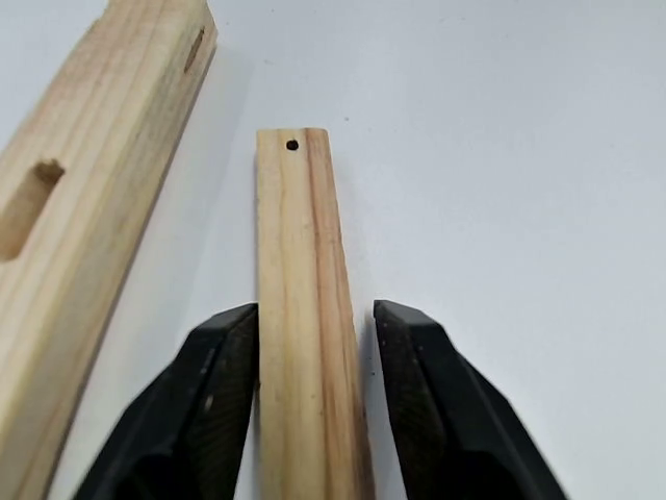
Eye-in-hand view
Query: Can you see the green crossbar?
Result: no
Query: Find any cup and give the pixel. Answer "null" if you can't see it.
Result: null
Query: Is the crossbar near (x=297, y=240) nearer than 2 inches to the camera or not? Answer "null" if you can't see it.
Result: no
